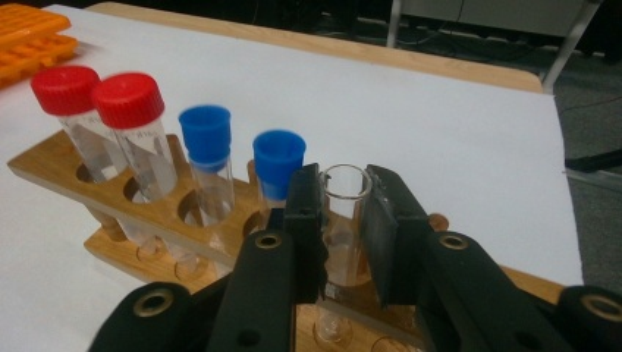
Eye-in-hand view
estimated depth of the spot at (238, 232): 11.9 cm
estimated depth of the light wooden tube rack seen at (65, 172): 14.4 cm
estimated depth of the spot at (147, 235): 17.6 cm
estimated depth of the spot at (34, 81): 11.0 cm
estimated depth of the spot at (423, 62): 43.4 cm
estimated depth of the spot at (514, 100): 33.2 cm
